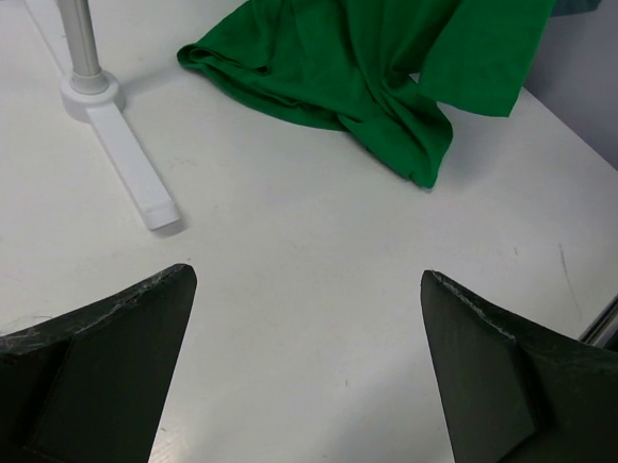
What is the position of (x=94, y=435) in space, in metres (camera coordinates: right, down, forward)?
(-0.045, 0.043, 0.089)

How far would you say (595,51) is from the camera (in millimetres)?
591

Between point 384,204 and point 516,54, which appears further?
point 384,204

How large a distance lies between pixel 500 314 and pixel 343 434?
27.6 centimetres

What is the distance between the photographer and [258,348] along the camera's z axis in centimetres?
35.5

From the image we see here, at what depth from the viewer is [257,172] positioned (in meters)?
0.453

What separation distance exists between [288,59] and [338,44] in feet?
0.238

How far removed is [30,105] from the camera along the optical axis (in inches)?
17.05

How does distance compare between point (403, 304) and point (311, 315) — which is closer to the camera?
point (311, 315)

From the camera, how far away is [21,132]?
0.414 meters

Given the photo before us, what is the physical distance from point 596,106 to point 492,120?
17.1 cm

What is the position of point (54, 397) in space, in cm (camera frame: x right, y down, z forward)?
(-4.6, 3.0, 7.6)

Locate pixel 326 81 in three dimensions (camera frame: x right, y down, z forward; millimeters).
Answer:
(23, -192, 536)

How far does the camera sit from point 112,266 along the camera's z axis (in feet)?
1.196

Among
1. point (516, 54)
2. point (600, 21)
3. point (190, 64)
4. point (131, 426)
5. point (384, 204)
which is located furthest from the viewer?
point (600, 21)

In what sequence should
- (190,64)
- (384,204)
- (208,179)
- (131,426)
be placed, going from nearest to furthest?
(131,426) → (208,179) → (384,204) → (190,64)

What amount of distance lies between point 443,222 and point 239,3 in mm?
432

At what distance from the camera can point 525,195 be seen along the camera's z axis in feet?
1.747

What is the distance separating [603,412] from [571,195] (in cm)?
59.9

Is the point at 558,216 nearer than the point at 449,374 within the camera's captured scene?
No

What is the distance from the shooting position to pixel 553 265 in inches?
18.92

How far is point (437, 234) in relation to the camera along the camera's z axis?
1.524 ft

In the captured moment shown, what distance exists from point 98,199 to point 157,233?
6.5 centimetres
